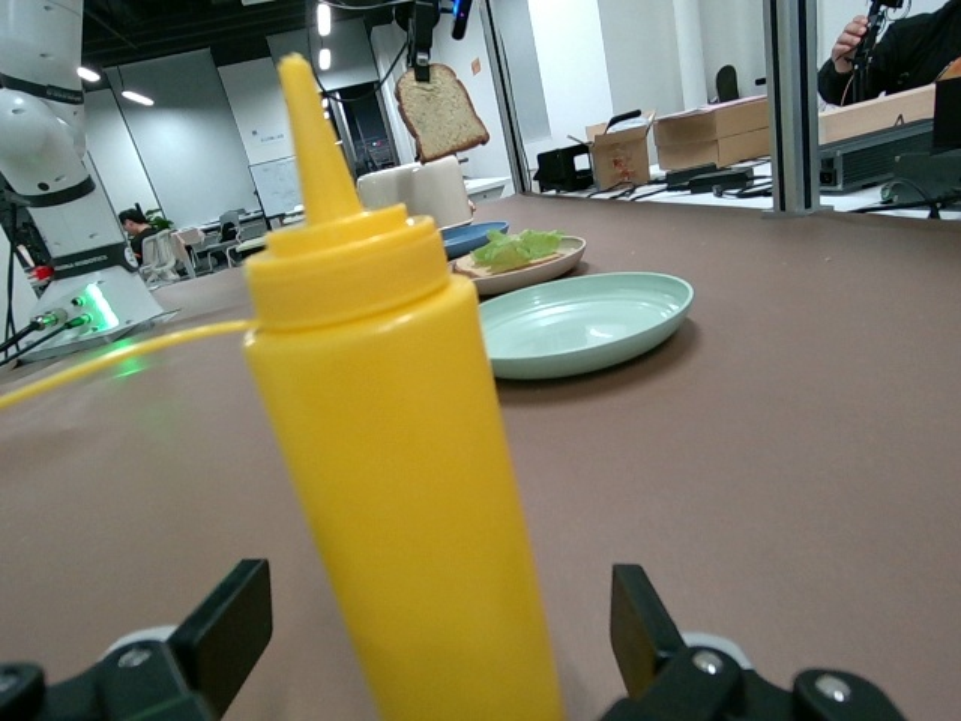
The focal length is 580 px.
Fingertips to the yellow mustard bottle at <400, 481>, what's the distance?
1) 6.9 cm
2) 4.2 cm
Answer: 1
